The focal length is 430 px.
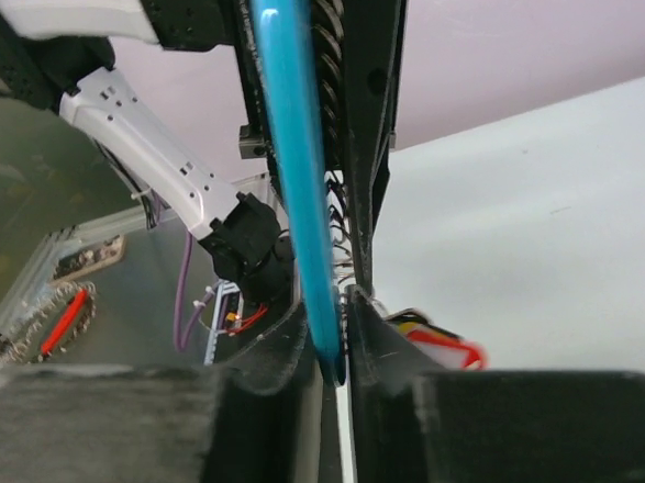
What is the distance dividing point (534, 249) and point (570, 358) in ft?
0.488

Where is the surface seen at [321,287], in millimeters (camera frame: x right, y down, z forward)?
(0, 10, 98)

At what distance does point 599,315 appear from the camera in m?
0.422

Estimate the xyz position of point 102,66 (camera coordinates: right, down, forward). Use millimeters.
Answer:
(-225, -180, 445)

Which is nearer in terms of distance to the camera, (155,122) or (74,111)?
(74,111)

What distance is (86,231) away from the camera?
0.901m

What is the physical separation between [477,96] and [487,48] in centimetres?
7.9

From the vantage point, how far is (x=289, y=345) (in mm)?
95

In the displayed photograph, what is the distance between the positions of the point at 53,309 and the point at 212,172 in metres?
0.436

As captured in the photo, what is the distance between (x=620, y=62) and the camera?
0.705 metres

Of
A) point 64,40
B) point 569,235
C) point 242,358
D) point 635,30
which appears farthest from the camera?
point 635,30

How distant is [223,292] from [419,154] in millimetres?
393

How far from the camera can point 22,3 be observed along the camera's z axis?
35.7cm

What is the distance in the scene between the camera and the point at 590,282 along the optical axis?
1.482ft

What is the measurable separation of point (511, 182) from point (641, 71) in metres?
0.367

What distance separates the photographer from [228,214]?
1.613ft

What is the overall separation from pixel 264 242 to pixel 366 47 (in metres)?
0.370

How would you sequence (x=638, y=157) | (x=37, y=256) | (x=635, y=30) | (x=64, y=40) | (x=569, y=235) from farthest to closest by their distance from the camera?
(x=37, y=256) > (x=635, y=30) > (x=638, y=157) > (x=569, y=235) > (x=64, y=40)

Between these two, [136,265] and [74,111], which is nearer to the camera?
[74,111]

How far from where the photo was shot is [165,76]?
70.6 cm

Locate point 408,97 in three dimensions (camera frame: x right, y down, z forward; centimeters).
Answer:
(14.9, -25.0, 73.9)

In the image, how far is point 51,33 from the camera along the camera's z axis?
369 millimetres
